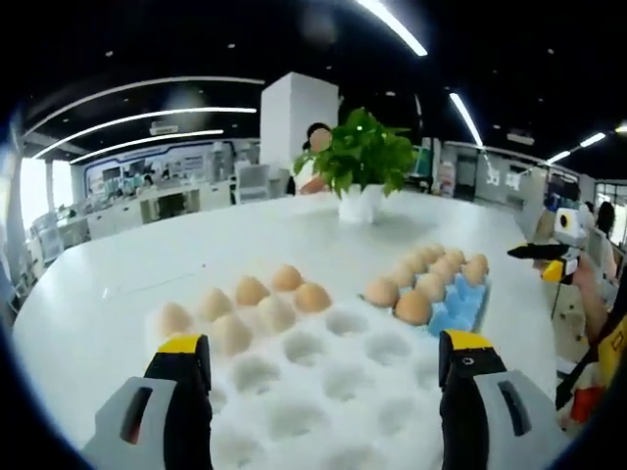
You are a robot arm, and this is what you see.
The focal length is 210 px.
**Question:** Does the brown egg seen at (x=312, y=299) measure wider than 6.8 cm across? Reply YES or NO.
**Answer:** NO

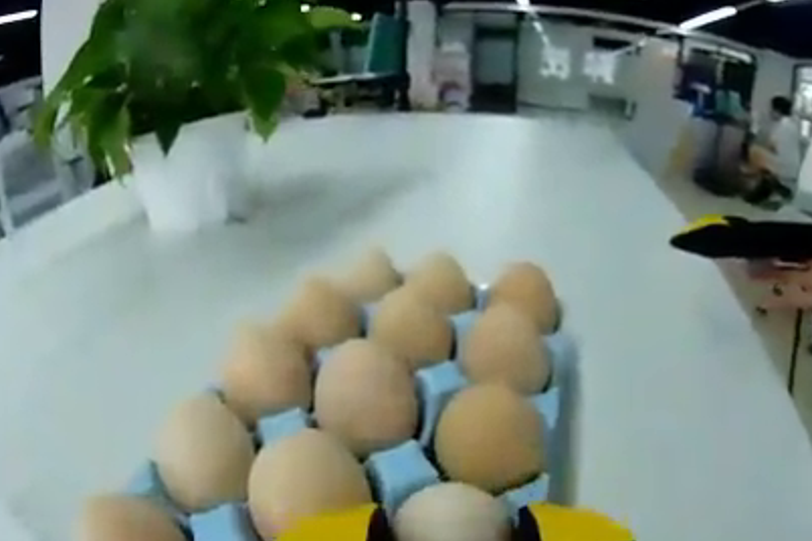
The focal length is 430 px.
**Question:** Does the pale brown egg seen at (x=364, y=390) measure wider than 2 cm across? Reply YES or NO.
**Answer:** YES

